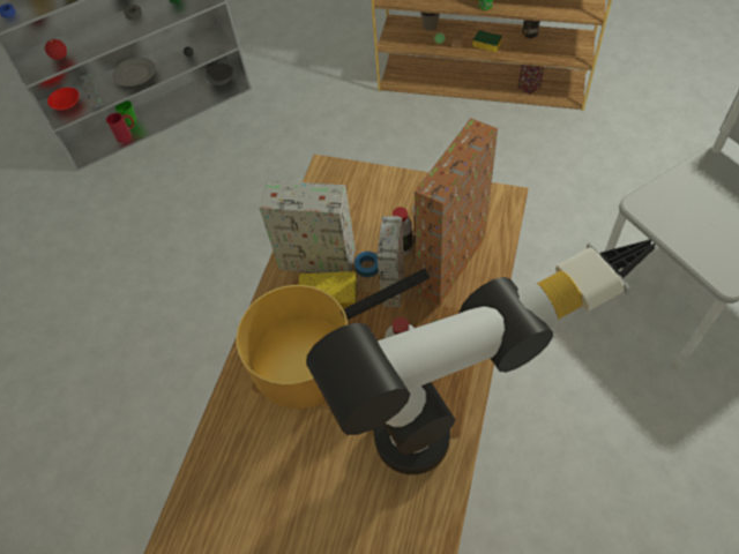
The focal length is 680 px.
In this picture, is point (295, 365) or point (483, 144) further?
point (295, 365)

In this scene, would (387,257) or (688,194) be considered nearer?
(387,257)

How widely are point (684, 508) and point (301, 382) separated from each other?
1.414m

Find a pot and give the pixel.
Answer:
(292, 334)

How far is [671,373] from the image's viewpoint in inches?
87.12

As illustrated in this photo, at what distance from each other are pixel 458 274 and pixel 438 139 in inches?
63.01

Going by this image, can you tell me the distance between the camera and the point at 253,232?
2.660m

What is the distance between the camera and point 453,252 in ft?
4.145

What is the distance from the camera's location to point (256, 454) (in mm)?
1214

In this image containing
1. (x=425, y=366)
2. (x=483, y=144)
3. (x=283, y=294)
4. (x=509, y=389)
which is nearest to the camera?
(x=425, y=366)

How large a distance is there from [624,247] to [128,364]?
1836 mm

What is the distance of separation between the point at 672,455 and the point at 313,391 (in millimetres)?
1384

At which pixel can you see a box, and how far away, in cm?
(454,208), 115.0 cm

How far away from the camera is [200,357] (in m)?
2.375

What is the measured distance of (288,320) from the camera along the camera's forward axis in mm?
1352

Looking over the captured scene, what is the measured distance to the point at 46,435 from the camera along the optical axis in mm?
2257

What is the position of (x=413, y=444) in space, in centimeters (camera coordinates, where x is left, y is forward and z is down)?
(-6.9, 105.9, 26.1)

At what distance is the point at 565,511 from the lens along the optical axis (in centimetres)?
200.1

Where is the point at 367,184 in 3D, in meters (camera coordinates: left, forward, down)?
(0.004, 1.542, -0.210)
